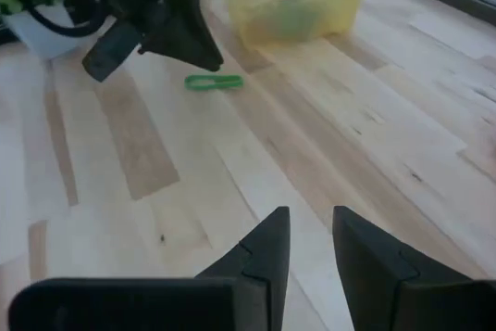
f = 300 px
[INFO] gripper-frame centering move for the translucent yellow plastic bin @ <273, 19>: left 2.4 cm; up 9.8 cm
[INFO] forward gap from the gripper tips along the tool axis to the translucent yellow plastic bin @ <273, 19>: 34.5 cm
